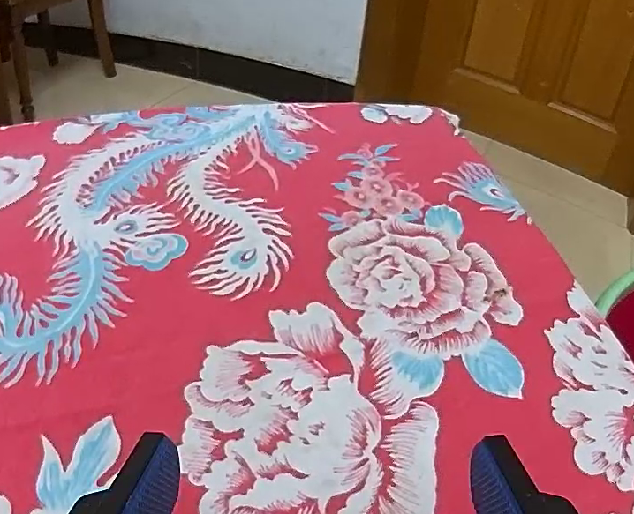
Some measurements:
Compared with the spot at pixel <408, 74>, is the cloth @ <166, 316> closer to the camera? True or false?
True.

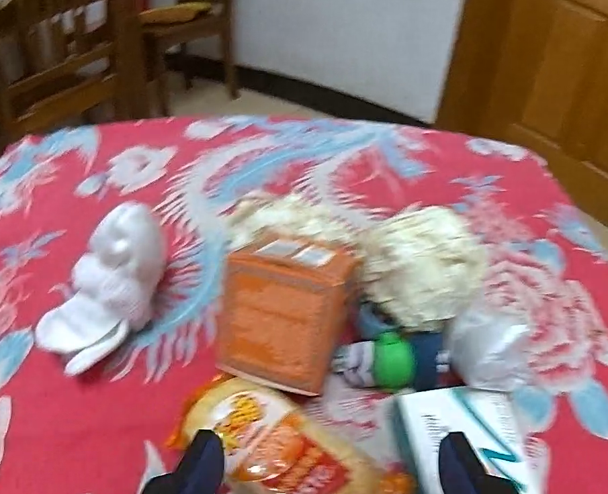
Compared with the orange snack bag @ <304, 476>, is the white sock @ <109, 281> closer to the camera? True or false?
False.

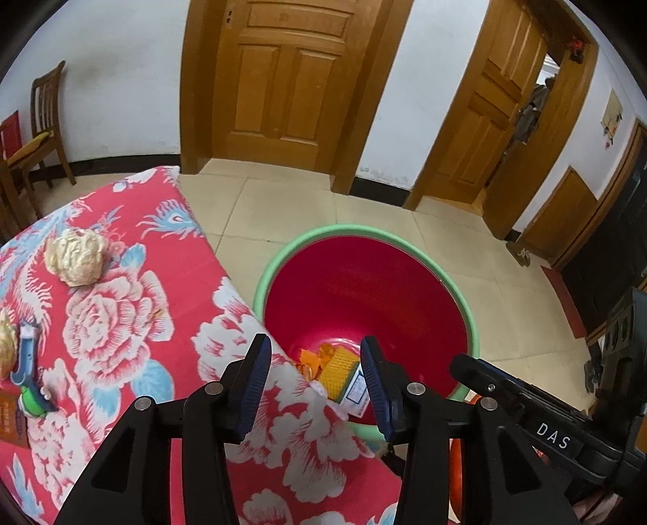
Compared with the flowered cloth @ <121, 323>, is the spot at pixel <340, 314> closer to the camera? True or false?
False.

